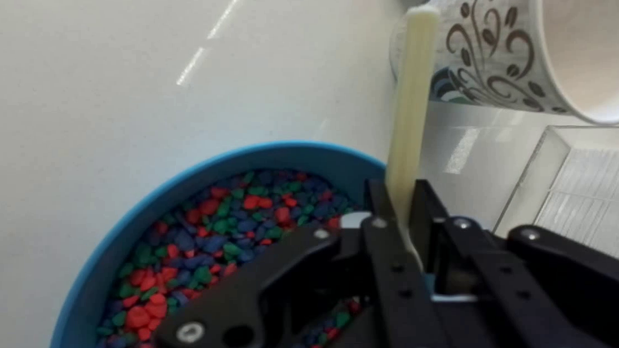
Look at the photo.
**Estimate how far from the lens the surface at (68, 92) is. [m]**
About 0.186 m

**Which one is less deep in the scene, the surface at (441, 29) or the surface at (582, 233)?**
The surface at (441, 29)

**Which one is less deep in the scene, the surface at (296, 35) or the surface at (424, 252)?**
The surface at (424, 252)

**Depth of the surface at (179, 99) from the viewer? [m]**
About 0.204 m

